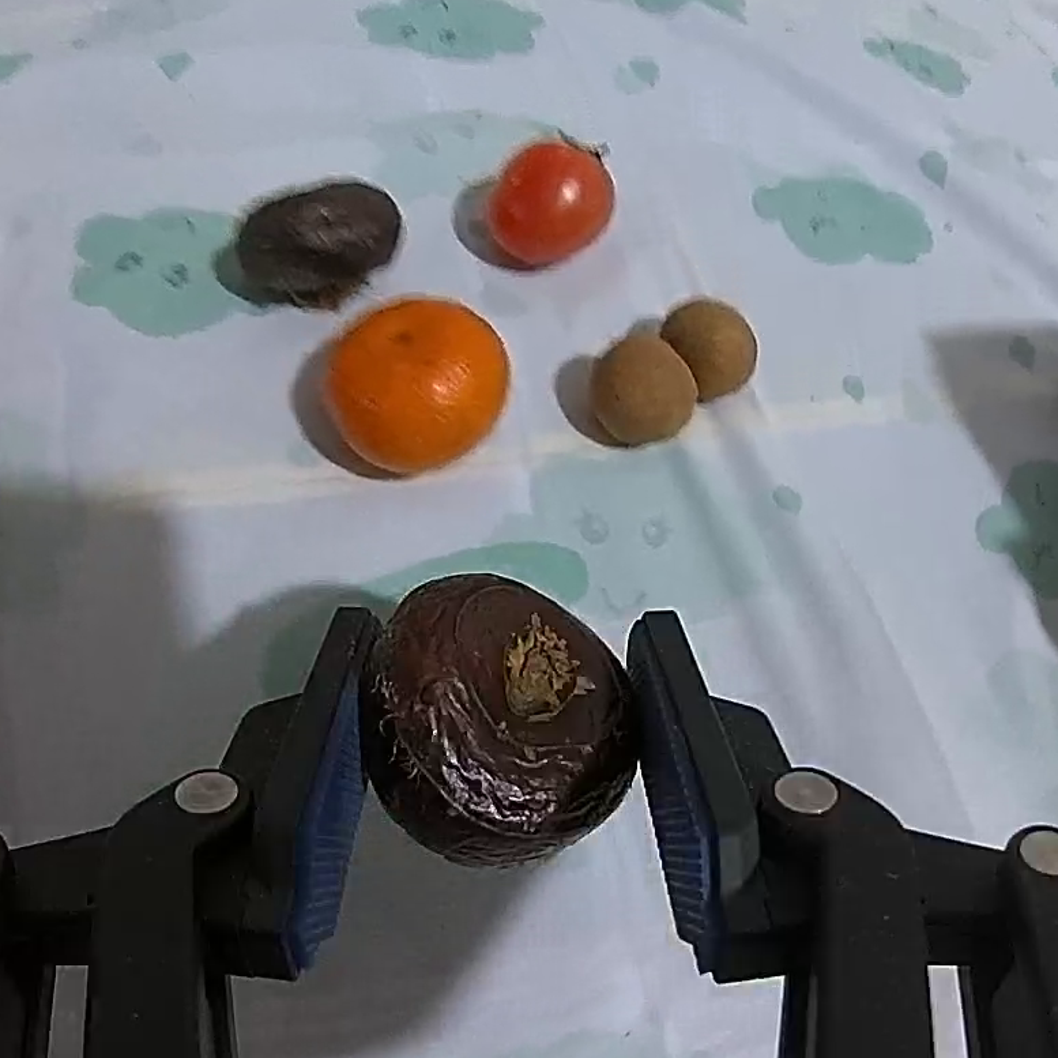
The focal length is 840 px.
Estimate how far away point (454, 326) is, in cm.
17.1
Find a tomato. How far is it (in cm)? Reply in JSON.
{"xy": [554, 192], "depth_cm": 20.6}
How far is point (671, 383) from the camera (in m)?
0.18
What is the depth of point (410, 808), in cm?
9.5
